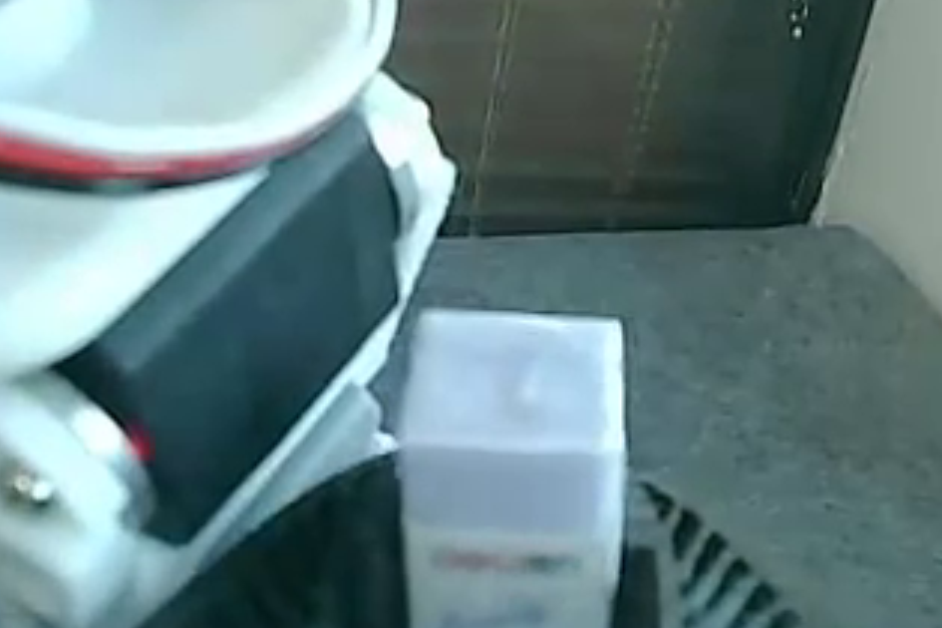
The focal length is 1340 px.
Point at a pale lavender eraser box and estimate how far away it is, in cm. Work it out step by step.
Pixel: (506, 476)
Edges: (408, 601), (614, 601)
Size in pixels = 614 − 408 = 206 px
Actual size ≈ 1.7 cm
Distance from the camera = focal length × actual size / size in pixels = 1340 × 1.7 / 206 = 11.1 cm
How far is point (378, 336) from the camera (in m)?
0.132
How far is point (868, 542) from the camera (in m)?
0.489
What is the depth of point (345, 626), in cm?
10.8
